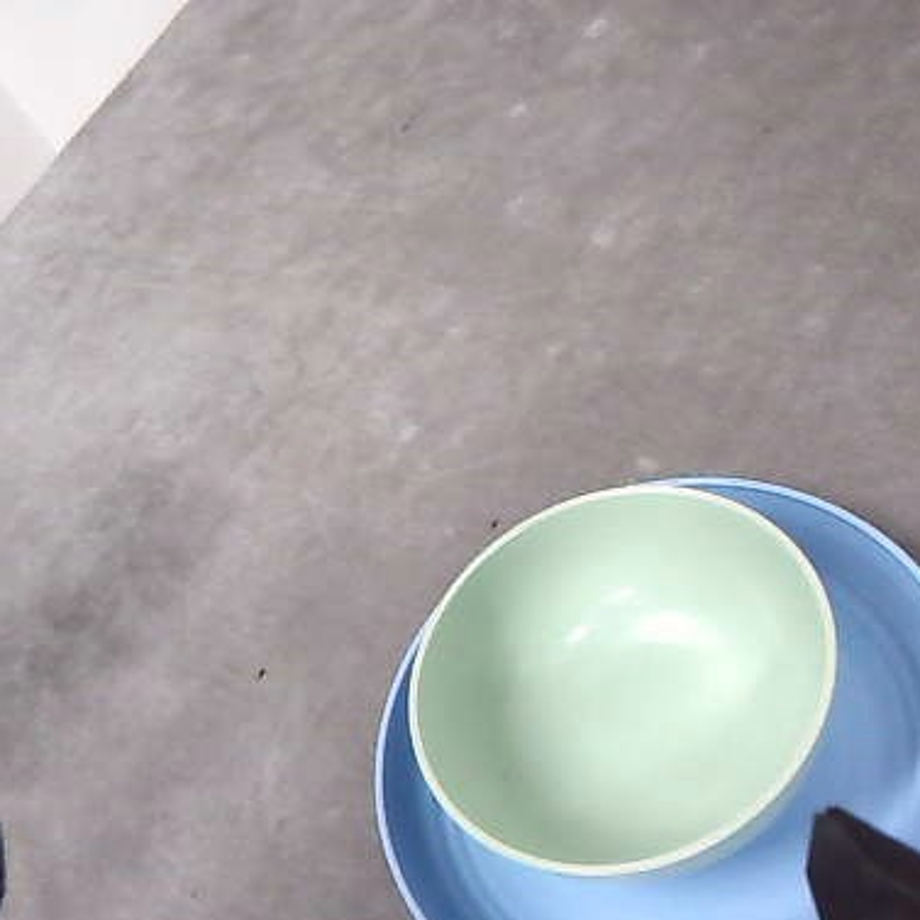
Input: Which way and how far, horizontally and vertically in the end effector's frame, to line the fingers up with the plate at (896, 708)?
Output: right: 15.6 cm and down: 9.2 cm
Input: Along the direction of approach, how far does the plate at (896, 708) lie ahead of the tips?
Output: 20.8 cm
